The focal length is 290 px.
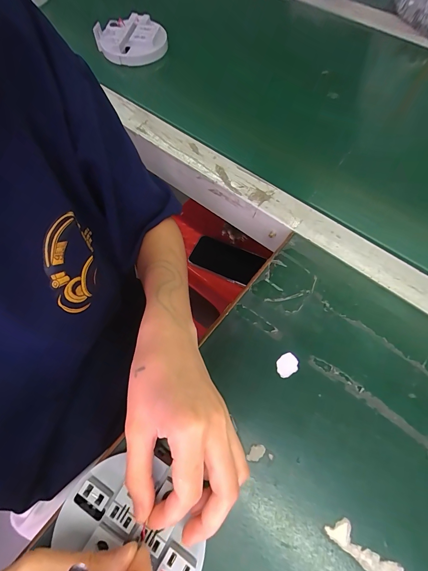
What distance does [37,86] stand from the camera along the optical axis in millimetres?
178

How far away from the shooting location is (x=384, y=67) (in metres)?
0.53

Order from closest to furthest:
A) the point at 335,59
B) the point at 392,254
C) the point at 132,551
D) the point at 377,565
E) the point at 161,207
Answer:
1. the point at 132,551
2. the point at 377,565
3. the point at 392,254
4. the point at 161,207
5. the point at 335,59

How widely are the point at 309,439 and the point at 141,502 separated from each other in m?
0.13

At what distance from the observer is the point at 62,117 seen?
19.4 centimetres

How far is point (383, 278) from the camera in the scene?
285 mm

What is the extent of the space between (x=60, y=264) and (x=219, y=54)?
71.7 centimetres

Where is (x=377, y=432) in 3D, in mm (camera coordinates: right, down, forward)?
(134, 120, 235)

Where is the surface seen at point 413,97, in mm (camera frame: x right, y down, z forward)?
(386, -363, 556)

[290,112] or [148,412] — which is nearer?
[148,412]

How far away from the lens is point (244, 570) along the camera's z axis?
20.0 centimetres

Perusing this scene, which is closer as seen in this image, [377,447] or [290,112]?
[377,447]

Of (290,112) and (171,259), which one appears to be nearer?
(171,259)

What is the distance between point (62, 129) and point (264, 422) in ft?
0.88

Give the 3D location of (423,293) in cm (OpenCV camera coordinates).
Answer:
(20.4, 0.8, 27.9)

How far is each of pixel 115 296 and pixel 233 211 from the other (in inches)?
6.80

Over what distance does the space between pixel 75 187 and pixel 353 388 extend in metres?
0.28

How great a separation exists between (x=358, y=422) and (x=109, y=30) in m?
0.62

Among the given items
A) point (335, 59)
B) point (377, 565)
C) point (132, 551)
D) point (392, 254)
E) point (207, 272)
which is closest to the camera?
point (132, 551)

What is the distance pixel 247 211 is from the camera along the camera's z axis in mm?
338

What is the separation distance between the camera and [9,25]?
166 millimetres

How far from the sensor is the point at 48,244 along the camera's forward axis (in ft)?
0.68

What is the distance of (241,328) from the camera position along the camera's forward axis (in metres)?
0.27
